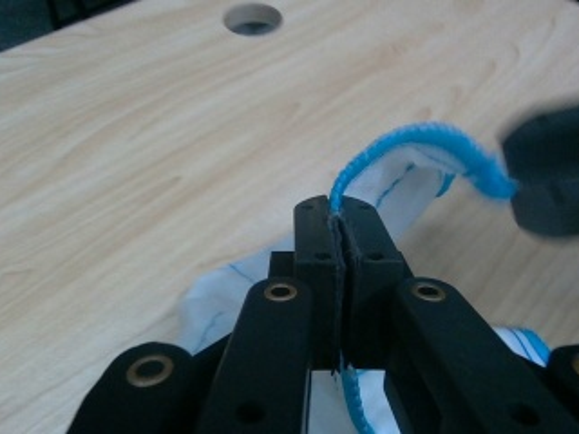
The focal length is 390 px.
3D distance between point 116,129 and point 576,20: 393 millimeters.
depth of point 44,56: 298 millimeters.
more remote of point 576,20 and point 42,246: Point 576,20.
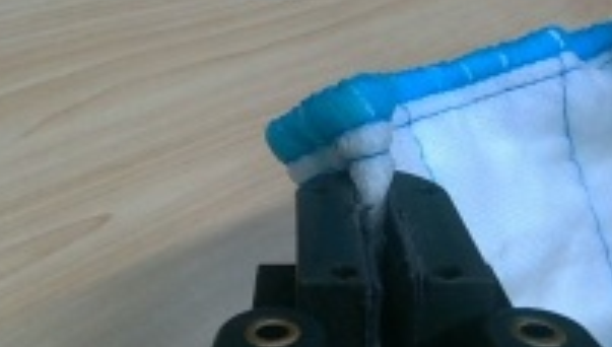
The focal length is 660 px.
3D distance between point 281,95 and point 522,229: 166 millimeters.
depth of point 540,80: 136 millimeters.
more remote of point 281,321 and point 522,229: Point 522,229.
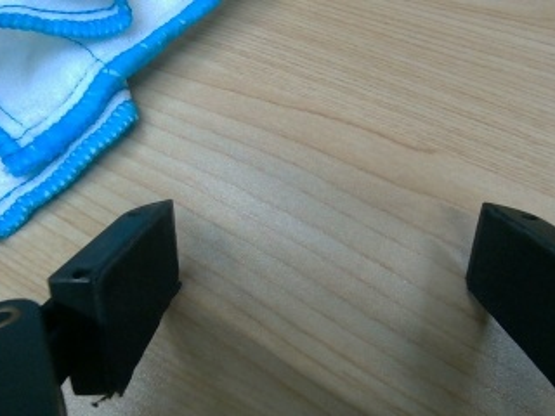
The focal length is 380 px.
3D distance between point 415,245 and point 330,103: 57 millimeters.
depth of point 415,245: 105 millimeters.
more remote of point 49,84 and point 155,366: Point 49,84.
